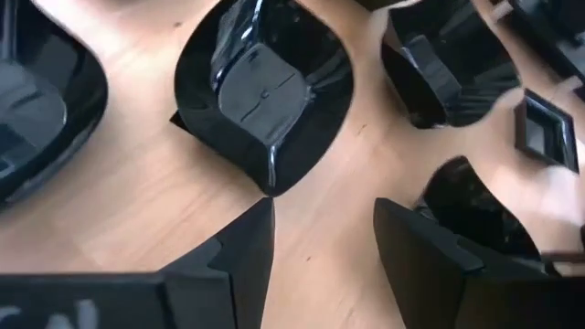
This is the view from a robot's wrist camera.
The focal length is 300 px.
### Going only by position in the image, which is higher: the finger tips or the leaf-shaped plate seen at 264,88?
the leaf-shaped plate seen at 264,88

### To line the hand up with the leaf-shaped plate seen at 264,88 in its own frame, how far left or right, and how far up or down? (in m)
left: 0.026 m, up: 0.038 m

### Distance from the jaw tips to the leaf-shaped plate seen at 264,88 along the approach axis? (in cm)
7.2 cm

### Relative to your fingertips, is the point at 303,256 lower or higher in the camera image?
lower

